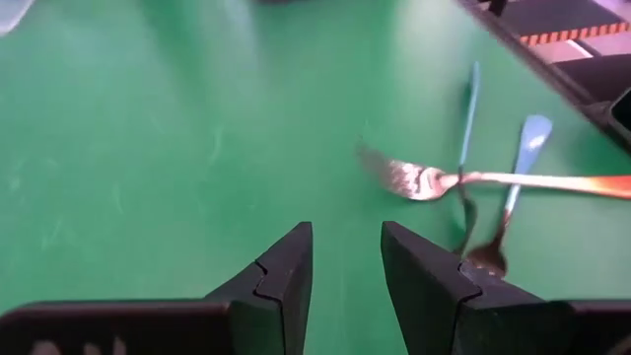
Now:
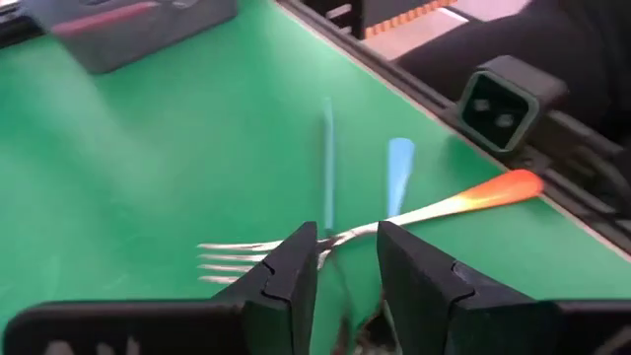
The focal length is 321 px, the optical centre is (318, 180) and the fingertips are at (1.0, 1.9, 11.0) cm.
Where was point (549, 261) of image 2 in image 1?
out of view
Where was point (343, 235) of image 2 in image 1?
[469, 175]
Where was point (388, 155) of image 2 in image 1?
[524, 126]
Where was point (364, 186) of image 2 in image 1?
[497, 144]
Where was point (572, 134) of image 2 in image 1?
out of view
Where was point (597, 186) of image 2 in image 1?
out of view
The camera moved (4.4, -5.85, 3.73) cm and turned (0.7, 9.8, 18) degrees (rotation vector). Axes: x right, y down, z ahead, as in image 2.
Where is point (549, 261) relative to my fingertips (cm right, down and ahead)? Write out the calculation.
Match in image 1: out of view, so can't triangulate
Depth by eye ≈ 17.0 cm
Right of the camera ≈ 12.4 cm
Down from the camera ≈ 4.4 cm
Offset = (right, down, depth) − fingertips = (12.4, 4.4, 17.0) − (1.0, 1.9, 11.0) = (11.4, 2.5, 6.0) cm
Between the fingers? no
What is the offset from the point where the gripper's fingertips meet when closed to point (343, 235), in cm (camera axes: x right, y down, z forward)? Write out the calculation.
Match in image 1: (469, 175)
Lens distortion: small
With the camera's turn undone = (469, 175) rotated by (-0.7, -9.8, -18) degrees = (399, 144)
Disparity in y = 144 − 235 = -91 px
Pixels from centre = 144 − 180 = -36 px
Depth = (focal length × move down − pixels from centre × move ahead) ÷ disparity = (321 × (-5.85) − (-36) × 3.73) ÷ (-91) = (-1877.85 − (-134.28)) ÷ (-91) = -1743.57 ÷ (-91) = 19.2 cm
Right of the camera = (x − centre x) × depth ÷ focal length = (343 − 318) × 19.2 ÷ 321 = 1.5 cm
Down from the camera = (y − centre y) × depth ÷ focal length = (235 − 180) × 19.2 ÷ 321 = 3.3 cm
Offset = (right, down, depth) − fingertips = (1.5, 3.3, 19.2) − (1.0, 1.9, 11.0) = (0.5, 1.4, 8.2) cm
Between the fingers? no
